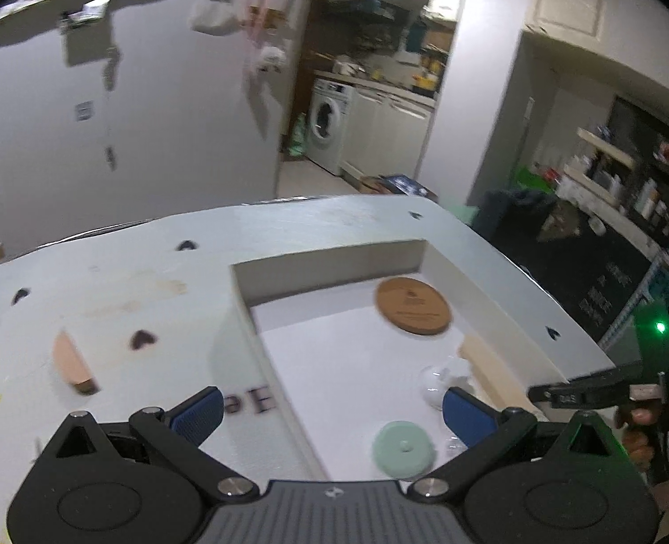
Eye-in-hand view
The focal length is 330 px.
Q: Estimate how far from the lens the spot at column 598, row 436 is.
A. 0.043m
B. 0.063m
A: B
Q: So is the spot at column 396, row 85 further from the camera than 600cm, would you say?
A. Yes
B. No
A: B
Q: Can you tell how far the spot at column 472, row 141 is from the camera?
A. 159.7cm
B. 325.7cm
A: A
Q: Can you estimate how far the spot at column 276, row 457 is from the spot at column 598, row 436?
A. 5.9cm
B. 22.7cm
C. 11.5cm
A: B
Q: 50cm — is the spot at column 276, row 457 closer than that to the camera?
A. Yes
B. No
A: A
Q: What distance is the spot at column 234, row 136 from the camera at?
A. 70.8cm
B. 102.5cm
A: B
